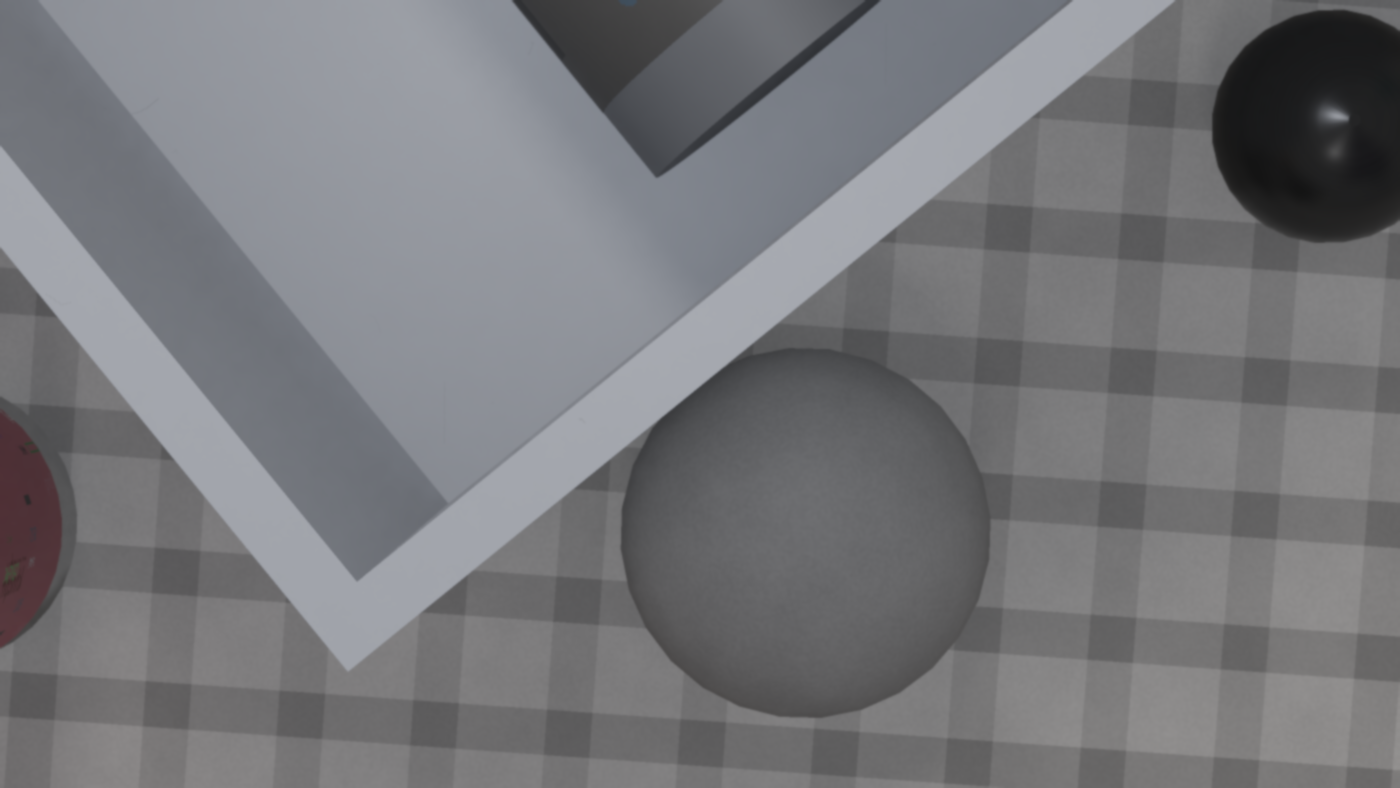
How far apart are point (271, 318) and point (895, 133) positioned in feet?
0.408

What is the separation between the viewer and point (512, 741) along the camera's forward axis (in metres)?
0.600

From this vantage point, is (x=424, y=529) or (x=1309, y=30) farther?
(x=1309, y=30)

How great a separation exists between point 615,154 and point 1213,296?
0.384ft

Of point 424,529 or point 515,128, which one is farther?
point 515,128

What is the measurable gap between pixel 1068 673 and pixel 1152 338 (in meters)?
0.066

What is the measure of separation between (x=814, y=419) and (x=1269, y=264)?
11.0 cm

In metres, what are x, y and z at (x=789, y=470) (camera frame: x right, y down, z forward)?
(0.015, 0.013, 0.534)

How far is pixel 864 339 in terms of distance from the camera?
0.598 m

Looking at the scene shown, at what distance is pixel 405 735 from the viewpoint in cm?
60.0

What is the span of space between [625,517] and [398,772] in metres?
0.079

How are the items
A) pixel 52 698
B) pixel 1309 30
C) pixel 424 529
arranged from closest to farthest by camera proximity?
1. pixel 424 529
2. pixel 1309 30
3. pixel 52 698

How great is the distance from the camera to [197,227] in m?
0.557

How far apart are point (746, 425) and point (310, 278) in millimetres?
102

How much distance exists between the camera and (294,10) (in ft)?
1.943

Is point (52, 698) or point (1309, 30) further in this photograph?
point (52, 698)

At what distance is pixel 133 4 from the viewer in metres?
0.592

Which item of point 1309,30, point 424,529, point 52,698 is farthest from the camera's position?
point 52,698

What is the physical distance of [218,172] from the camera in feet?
1.946

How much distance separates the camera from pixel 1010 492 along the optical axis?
0.599 m

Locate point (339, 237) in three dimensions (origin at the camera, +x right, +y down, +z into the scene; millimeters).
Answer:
(-68, -30, 594)

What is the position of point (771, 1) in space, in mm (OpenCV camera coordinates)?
(12, -66, 530)

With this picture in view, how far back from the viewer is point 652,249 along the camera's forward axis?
59.4 cm
